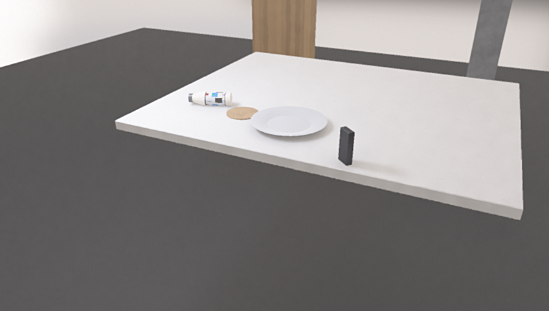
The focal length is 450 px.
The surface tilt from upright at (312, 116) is 74 degrees.
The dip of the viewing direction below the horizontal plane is 27 degrees.
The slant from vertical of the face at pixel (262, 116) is 75 degrees.
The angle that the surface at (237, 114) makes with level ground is 0 degrees.
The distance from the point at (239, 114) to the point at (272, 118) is 11.2 cm.
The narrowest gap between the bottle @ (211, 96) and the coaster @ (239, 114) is 1.9 cm.
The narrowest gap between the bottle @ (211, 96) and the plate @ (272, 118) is 12.1 cm.
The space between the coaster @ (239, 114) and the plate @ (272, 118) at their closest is 1.4 cm.
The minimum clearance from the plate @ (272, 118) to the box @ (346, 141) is 13.6 cm.
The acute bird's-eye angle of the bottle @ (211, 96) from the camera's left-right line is 6 degrees.
